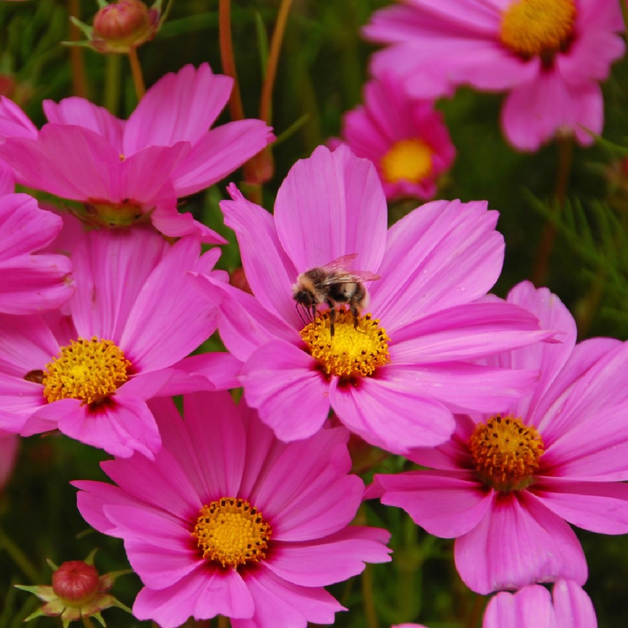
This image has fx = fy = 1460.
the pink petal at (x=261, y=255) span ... 3 cm
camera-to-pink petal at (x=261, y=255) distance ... 28 cm
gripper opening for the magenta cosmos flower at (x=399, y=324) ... 6 cm
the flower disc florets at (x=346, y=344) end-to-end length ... 2 cm
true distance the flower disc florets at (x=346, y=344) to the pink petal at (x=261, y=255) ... 2 cm
